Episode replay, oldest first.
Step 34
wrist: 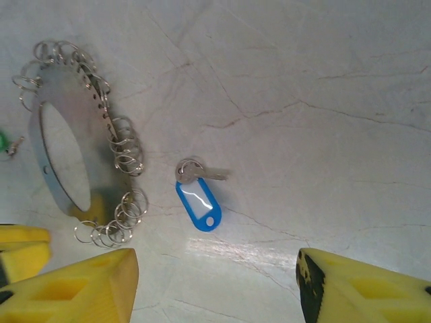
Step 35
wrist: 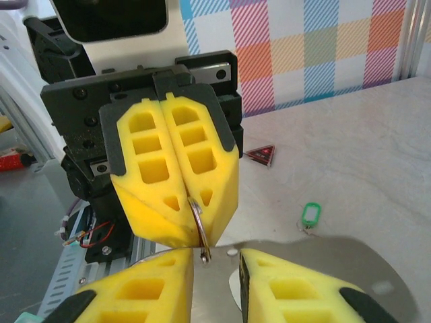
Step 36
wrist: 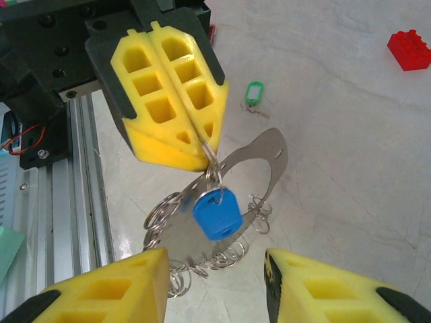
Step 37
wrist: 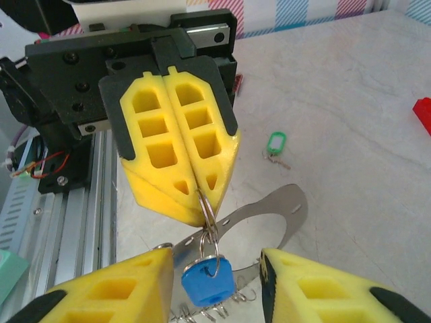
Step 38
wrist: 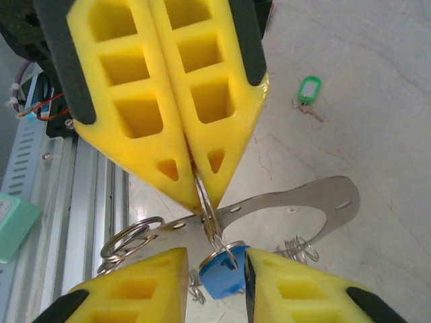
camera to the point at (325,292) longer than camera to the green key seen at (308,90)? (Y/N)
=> N
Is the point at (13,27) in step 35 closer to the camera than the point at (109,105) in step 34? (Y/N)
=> N
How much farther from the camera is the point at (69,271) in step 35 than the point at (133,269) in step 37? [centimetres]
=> 30.9 cm
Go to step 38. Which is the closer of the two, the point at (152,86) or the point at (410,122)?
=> the point at (152,86)
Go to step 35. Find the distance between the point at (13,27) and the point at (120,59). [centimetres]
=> roughly 25.2 cm
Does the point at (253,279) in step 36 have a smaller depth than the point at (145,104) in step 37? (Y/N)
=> N
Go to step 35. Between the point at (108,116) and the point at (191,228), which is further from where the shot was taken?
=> the point at (108,116)
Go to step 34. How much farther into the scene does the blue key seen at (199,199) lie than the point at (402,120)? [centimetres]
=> roughly 4.7 cm
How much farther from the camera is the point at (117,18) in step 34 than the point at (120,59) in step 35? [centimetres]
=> 7.5 cm
